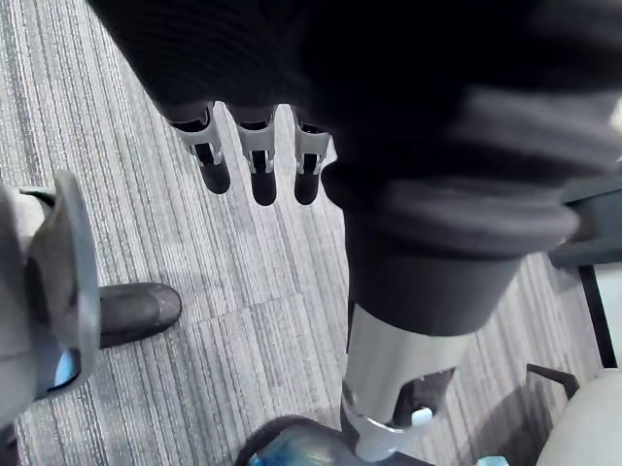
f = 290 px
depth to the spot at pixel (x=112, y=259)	34.4 cm
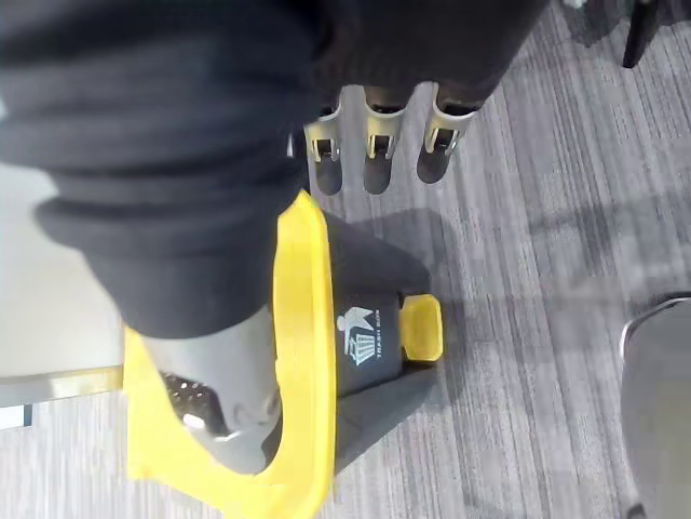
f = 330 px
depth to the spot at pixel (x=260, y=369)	7.8 cm
